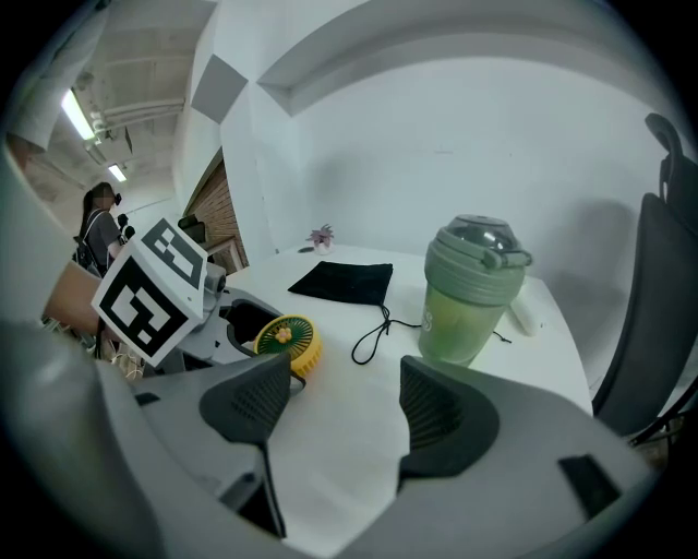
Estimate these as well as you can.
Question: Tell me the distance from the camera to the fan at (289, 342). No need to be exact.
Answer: About 17 cm

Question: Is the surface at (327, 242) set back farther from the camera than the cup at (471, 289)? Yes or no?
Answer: Yes

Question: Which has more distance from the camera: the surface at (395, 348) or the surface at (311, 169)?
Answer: The surface at (311, 169)

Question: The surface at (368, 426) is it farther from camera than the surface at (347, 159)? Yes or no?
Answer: No

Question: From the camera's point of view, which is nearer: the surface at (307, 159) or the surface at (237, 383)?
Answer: The surface at (237, 383)

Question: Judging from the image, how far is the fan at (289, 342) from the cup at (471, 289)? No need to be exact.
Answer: About 18 cm

